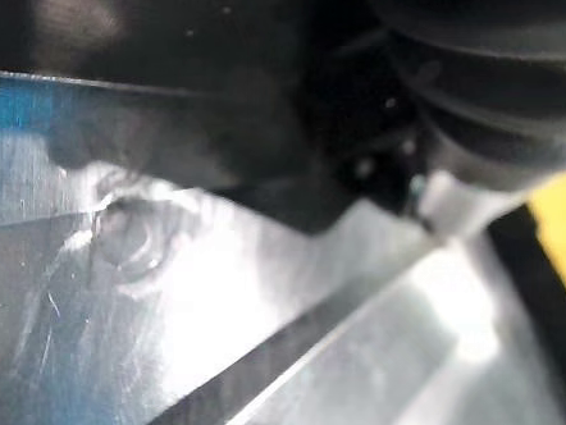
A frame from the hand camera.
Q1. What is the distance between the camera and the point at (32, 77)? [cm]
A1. It's roughly 6.4 cm from the lens.

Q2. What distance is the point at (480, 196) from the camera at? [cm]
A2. 8.0 cm from the camera.

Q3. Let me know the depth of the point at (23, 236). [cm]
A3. Maybe 6.1 cm.

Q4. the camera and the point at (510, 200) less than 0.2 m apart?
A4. Yes

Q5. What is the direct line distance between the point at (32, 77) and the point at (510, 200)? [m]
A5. About 0.090 m.

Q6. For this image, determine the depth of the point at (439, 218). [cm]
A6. It's 9.1 cm away.

